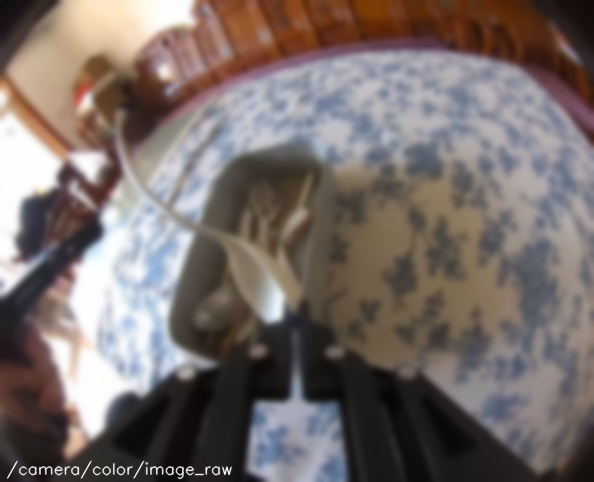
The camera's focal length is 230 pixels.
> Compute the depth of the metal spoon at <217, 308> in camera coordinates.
~0.191 metres
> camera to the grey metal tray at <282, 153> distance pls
~0.229 metres
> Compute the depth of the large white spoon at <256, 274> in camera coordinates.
~0.138 metres
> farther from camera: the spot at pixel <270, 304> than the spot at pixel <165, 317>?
no
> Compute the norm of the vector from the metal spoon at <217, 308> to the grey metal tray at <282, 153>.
~0.169 metres
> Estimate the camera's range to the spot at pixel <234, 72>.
~1.045 metres
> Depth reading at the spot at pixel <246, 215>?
~0.254 metres
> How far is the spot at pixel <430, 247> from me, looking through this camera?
~0.172 metres
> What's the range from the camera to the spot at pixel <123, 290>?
~0.317 metres
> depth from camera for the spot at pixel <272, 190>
~0.264 metres
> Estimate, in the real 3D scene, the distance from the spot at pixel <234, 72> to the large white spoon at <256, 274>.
~1.467 metres
